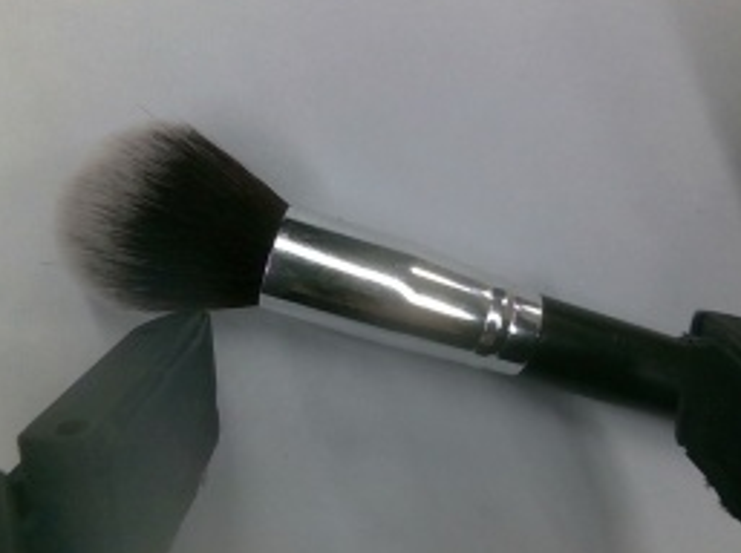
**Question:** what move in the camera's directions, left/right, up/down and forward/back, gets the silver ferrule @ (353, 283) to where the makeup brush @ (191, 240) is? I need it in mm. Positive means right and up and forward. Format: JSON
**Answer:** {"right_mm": -27, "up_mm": 7, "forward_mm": -8}

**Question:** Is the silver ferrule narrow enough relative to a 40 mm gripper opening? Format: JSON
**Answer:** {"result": true}

